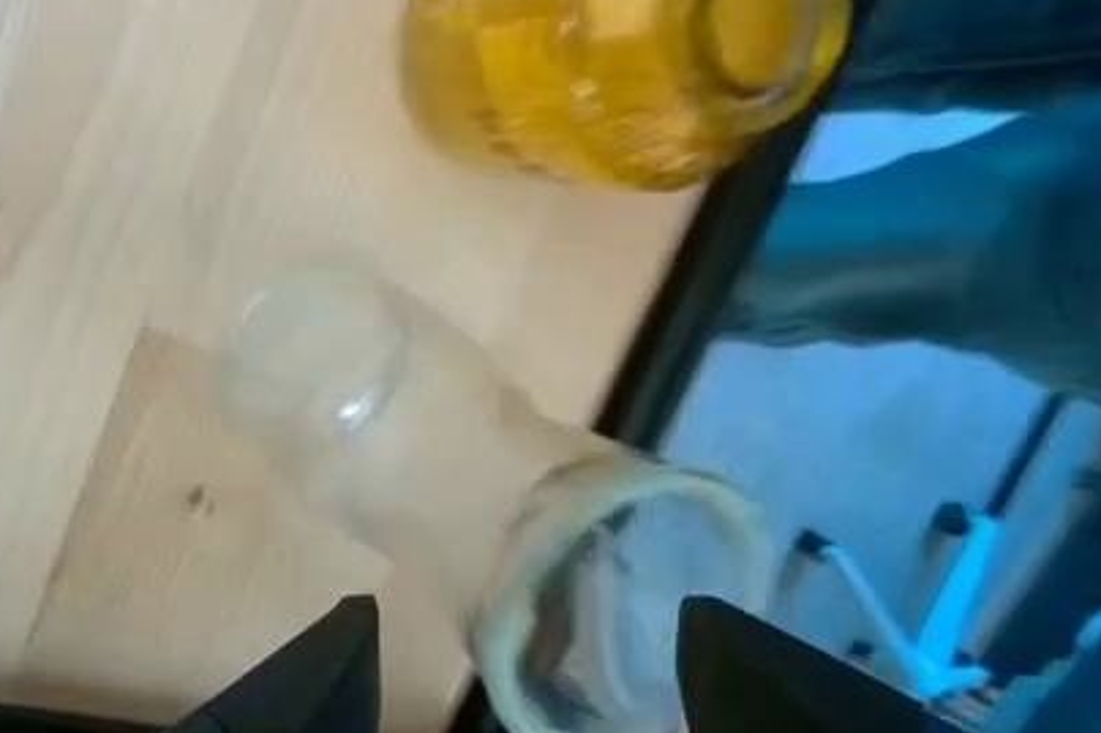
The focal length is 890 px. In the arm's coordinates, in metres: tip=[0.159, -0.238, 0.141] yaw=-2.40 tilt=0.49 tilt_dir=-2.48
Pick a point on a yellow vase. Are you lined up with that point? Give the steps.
Yellow vase: pixel (617, 77)
Spot straight below the gripper: (221, 362)
Error right in the image ≈ 0.063 m
Error up in the image ≈ 0.067 m
Image right, in the arm's axes = (cos(yaw), sin(yaw)) = (cos(-2.40), sin(-2.40)) = (-0.737, -0.675)
Image up, in the arm's axes = (-sin(yaw), cos(yaw)) = (0.675, -0.737)
Move = error right × image right + error up × image up = 0.063 × (-0.737, -0.675) + 0.067 × (0.675, -0.737) = (-0.001, -0.092) m
Goal = tip + move = (0.159, -0.238) + (-0.001, -0.092) = (0.158, -0.330) m
Length of the move = √((-0.001)² + (-0.092)²) = 0.092 m
Lined up (within 0.02 m)? 0.092 ≥ 0.02, so no
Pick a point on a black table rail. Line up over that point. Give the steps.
Black table rail: pixel (712, 279)
Spot straight below the gripper: (221, 362)
Error right in the image ≈ 0.160 m
Error up in the image ≈ 0.011 m
Image right, in the arm's axes = (cos(yaw), sin(yaw)) = (cos(-2.40), sin(-2.40)) = (-0.737, -0.675)
Image up, in the arm's axes = (-sin(yaw), cos(yaw)) = (0.675, -0.737)
Move = error right × image right + error up × image up = 0.160 × (-0.737, -0.675) + 0.011 × (0.675, -0.737) = (-0.110, -0.116) m
Goal = tip + move = (0.159, -0.238) + (-0.110, -0.116) = (0.049, -0.354) m
Length of the move = √((-0.110)² + (-0.116)²) = 0.160 m
Lined up before the move (within 0.02 m)? 0.160 ≥ 0.02, so no
